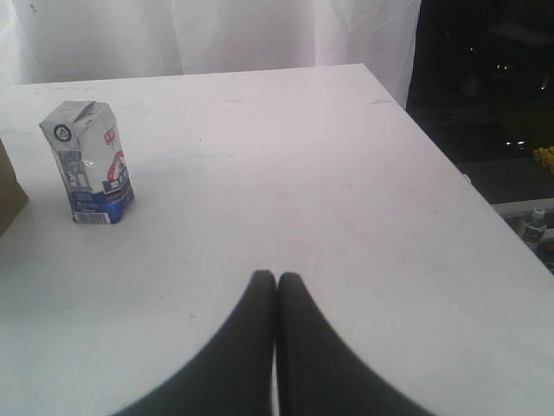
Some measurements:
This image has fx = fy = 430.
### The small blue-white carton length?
114 mm.

